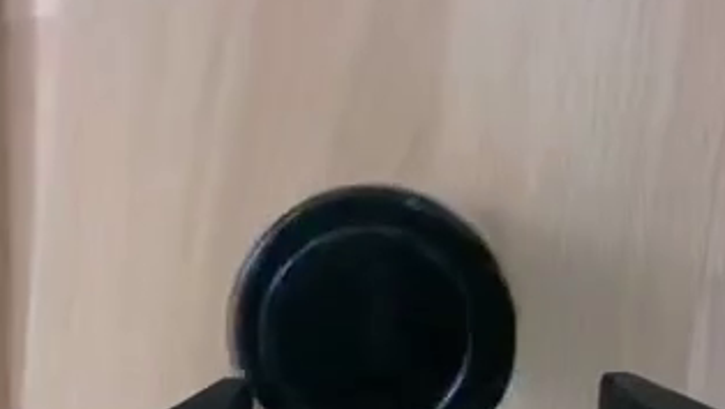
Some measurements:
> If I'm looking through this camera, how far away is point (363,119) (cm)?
~21.4cm
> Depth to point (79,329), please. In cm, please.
~22.7cm
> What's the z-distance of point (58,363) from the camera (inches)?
~9.0in
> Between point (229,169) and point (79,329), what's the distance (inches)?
~2.7in
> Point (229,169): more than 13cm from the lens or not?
Yes
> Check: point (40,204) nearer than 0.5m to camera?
Yes
